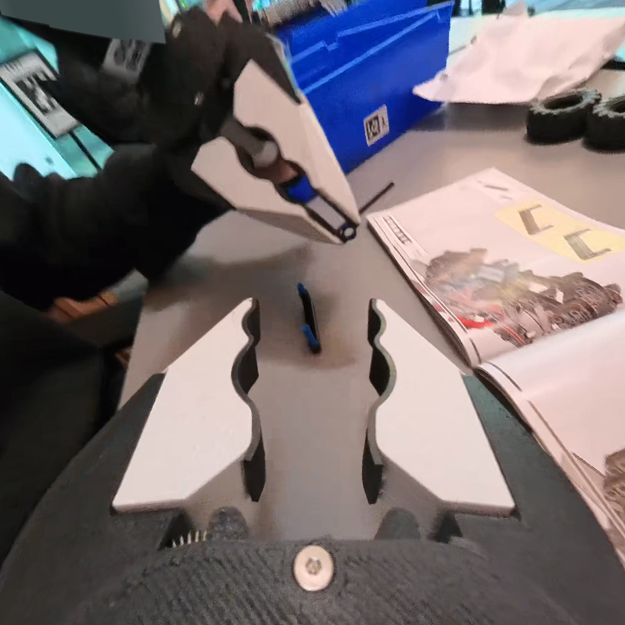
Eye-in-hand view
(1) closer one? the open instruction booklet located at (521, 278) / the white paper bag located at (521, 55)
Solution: That would be the open instruction booklet.
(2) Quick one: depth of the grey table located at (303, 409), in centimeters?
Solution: It's 20.7 centimeters away.
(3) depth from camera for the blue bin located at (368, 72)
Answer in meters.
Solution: Close to 0.390 meters.
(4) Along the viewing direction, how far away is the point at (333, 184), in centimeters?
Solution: About 17.3 centimeters from the camera.
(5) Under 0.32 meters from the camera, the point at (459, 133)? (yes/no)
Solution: no
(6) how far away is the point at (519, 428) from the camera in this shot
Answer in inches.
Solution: The camera is 2.9 inches from the point at (519, 428).
